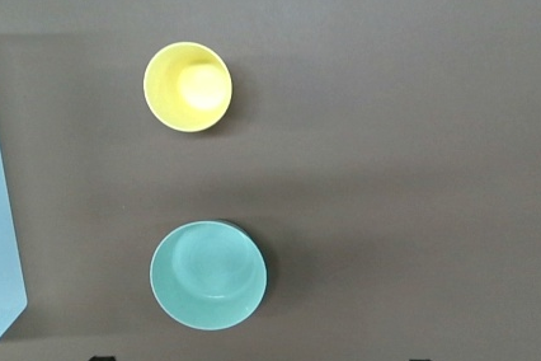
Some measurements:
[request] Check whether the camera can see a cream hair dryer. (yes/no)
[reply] No
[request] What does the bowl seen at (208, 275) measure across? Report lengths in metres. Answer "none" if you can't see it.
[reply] Approximately 0.124 meters
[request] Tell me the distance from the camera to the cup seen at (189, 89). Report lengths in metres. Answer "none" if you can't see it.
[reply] Approximately 0.499 meters
